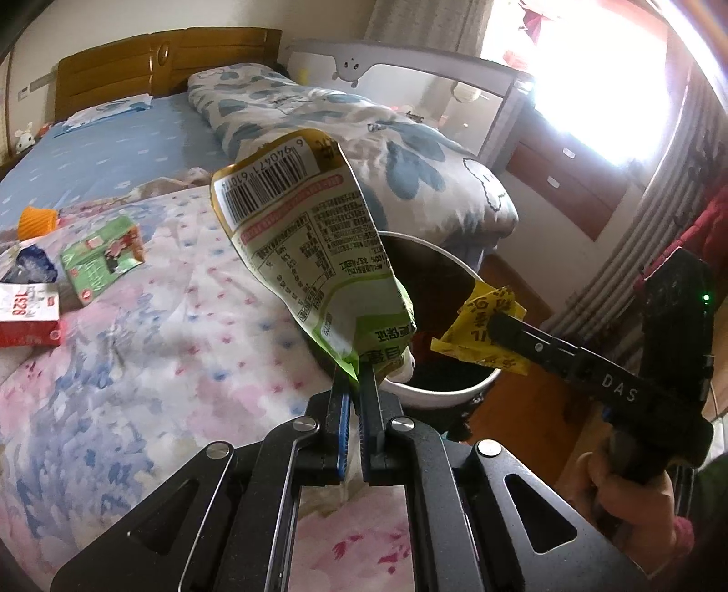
Before grasping, the arm should get the wrapper into the image centre. Should the camera yaw right or left? Format: JSON Answer: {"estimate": "right"}
To shift a digital zoom from framing the green drink pouch to framing the wrapper, which horizontal direction must the view pan in the image, right or left? Format: JSON Answer: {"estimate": "right"}
If the camera were focused on the wrapper, would switching to the green drink pouch mean focusing nearer? Format: JSON Answer: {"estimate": "yes"}
Which of the green drink pouch or the wrapper could the wrist camera touch with a longer straight move? Format: JSON Answer: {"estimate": "the wrapper"}
